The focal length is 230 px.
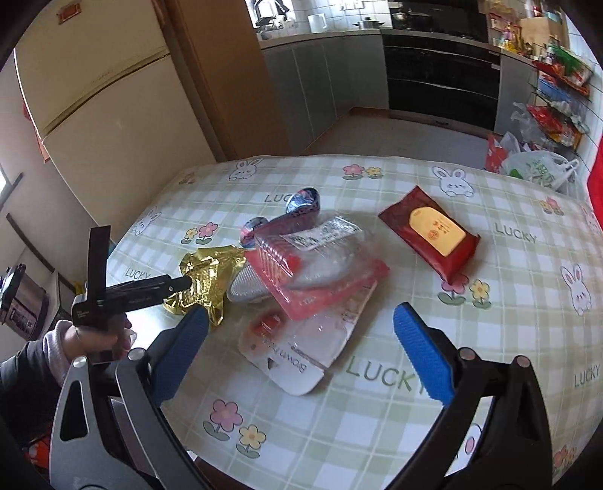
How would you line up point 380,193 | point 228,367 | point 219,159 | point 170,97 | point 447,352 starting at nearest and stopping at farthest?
1. point 447,352
2. point 228,367
3. point 380,193
4. point 170,97
5. point 219,159

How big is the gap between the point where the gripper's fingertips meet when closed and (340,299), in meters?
0.122

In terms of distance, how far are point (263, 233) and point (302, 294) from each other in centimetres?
7.9

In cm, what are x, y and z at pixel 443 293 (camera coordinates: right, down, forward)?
(17.1, 6.3, 24.0)

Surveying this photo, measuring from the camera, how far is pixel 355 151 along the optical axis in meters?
1.391

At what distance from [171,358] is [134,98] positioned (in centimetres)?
72.8

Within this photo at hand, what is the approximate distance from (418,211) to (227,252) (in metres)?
0.286

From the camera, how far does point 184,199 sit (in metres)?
0.517

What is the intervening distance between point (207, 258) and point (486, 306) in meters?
0.390

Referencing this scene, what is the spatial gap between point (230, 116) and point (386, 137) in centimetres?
115.8

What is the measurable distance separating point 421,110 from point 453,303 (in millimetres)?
1855

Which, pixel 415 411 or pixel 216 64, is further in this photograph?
pixel 216 64

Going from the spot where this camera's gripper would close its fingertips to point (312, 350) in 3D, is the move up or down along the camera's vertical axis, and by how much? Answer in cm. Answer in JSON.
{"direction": "down", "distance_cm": 7.9}

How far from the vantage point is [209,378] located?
0.231 meters

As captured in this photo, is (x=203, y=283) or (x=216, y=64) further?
(x=216, y=64)

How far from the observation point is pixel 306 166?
47.9cm

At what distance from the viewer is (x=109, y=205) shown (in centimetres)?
49.4

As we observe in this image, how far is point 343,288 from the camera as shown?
9.54 inches

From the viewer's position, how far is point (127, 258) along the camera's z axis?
1.400 ft

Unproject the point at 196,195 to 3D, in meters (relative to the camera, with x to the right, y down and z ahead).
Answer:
(-0.254, -0.111, 0.511)

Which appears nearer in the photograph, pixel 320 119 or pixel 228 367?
pixel 228 367

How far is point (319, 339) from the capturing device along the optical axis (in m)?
0.233

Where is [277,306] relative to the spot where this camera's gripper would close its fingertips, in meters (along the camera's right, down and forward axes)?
(-0.031, 0.043, 0.146)

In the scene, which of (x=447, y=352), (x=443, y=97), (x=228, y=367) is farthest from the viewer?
(x=443, y=97)

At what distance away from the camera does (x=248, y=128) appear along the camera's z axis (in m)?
0.808

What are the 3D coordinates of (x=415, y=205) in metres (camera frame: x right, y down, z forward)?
(0.169, -0.053, 0.314)

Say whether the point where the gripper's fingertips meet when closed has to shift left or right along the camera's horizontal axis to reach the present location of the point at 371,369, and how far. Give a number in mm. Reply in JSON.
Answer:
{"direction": "right", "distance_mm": 71}
